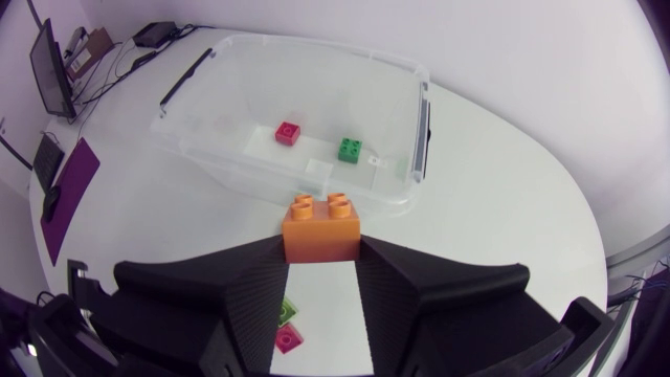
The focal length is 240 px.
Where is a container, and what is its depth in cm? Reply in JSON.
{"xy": [345, 90], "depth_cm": 30.7}
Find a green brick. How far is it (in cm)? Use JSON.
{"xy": [350, 146], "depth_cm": 37.6}
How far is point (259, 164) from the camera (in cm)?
18.2
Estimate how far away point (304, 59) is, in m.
0.285
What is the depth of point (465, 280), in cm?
4.3
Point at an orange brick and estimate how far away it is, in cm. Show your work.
Location: (321, 223)
Edge pixels: (282, 229), (359, 227)
Apparent span = sqrt((359 - 282)^2 + (229 - 227)^2) = 77 px
Physical span ≈ 3.1 cm
Depth = focal length * physical span / apparent span = 240 * 3.1 / 77 = 9.7 cm
